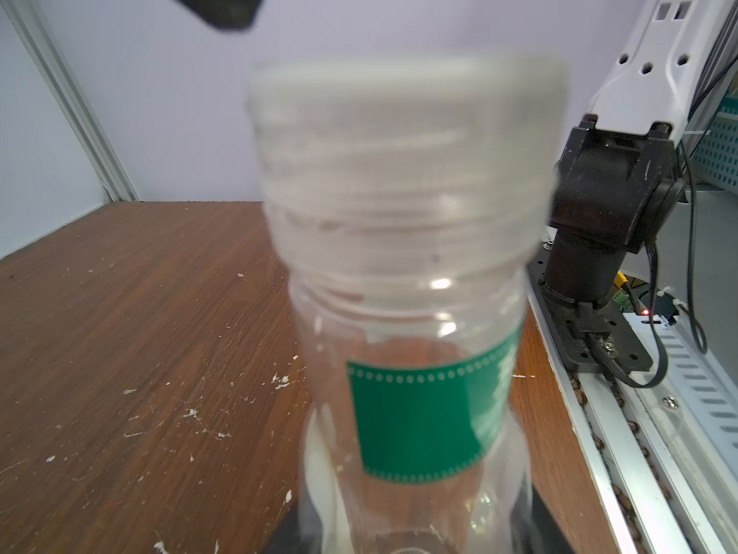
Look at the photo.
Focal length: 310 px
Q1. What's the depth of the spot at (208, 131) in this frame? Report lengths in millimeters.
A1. 596 millimeters

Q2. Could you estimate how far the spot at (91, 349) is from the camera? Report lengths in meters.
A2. 0.323 meters

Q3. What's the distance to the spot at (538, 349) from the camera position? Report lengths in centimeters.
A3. 26.7 centimeters

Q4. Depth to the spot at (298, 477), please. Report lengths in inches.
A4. 8.0 inches

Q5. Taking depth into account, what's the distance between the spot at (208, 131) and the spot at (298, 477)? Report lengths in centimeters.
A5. 58.2 centimeters

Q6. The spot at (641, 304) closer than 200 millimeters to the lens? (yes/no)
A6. No

